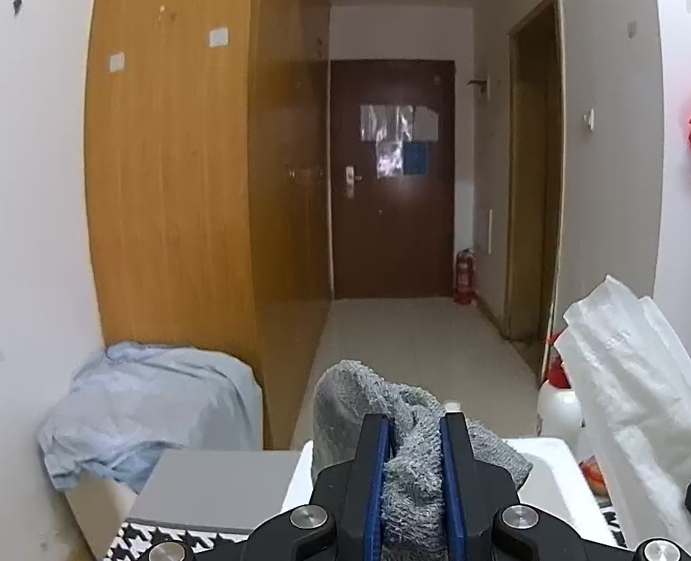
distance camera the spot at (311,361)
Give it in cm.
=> About 264.1 cm from the camera.
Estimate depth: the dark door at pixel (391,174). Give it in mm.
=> 3783 mm, roughly.
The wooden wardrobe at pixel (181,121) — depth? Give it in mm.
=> 1320 mm from the camera.
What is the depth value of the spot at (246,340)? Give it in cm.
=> Depth: 146.9 cm.
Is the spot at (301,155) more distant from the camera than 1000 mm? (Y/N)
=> Y
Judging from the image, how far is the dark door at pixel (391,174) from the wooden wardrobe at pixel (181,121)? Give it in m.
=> Straight line: 2.647 m.
